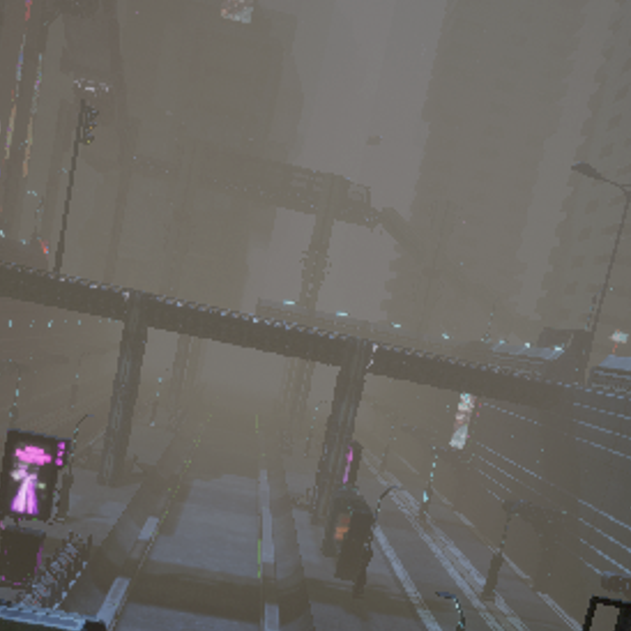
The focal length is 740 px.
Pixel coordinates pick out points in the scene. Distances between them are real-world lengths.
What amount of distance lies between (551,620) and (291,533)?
15.8m

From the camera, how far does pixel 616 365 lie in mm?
41619

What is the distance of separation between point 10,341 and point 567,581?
47.3 m

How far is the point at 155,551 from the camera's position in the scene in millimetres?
37210

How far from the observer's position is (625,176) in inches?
3099

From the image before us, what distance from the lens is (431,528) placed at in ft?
168

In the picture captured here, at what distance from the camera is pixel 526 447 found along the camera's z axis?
49.6m

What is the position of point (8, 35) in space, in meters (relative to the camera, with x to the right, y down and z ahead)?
(-32.33, -28.12, 82.86)

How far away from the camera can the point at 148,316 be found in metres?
44.0

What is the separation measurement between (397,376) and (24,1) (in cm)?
6304

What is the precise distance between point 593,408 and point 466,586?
482 inches

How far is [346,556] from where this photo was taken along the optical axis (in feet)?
117

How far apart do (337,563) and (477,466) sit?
80.2 ft

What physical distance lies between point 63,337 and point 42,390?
6.83 m

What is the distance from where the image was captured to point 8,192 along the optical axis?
70.0 meters

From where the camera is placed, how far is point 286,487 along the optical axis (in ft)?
181

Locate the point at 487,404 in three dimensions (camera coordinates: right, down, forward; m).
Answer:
(13.76, 7.65, 59.23)

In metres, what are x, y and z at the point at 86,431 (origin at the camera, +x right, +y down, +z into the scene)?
(-18.98, 10.03, 59.66)
